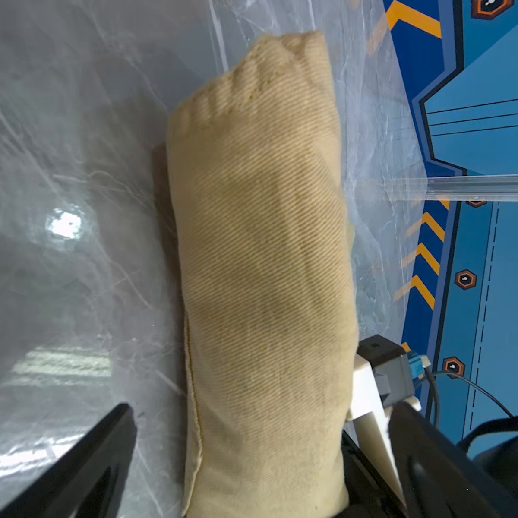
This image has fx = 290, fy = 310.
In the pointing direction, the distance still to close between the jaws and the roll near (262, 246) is 1.6 inches.
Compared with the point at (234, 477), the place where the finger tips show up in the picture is higher.
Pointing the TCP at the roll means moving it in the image up.
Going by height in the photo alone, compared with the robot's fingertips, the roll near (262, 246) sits higher.
